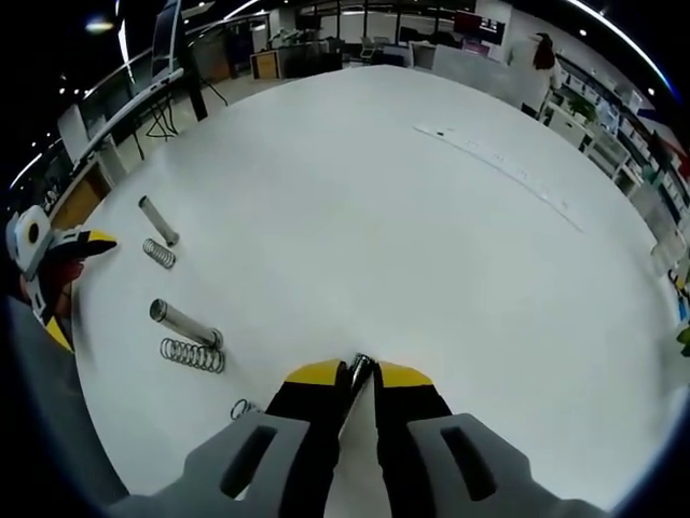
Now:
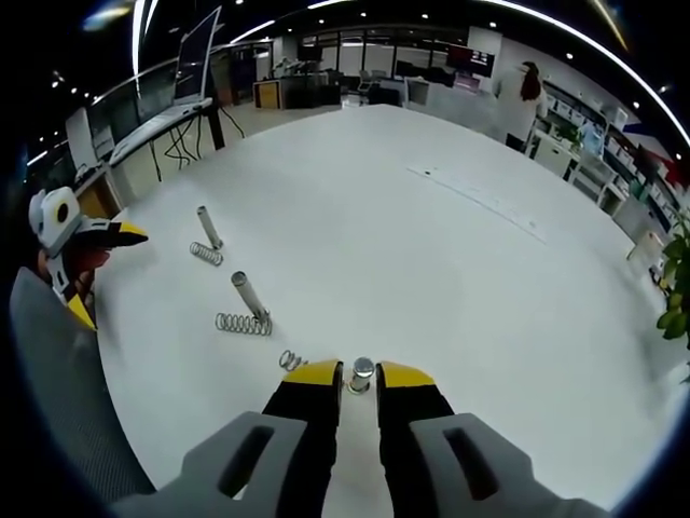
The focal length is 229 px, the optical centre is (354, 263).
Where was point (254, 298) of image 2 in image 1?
[194, 326]
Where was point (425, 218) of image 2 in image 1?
[440, 191]
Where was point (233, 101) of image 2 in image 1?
[230, 75]
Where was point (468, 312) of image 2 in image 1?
[498, 333]
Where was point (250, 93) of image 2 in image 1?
[248, 66]
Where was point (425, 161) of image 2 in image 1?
[436, 121]
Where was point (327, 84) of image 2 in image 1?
[327, 52]
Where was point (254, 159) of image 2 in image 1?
[232, 127]
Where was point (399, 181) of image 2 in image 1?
[405, 143]
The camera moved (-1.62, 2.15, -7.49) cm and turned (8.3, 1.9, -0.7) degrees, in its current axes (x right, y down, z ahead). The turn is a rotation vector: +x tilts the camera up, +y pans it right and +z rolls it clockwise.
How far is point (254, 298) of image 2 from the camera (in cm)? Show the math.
Same point in image 1: (194, 326)
Lens distortion: too large to triangulate
Depth ≈ 16.6 cm
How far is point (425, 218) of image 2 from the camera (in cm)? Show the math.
Same point in image 1: (440, 191)
Lens distortion: too large to triangulate
Depth ≈ 29.3 cm
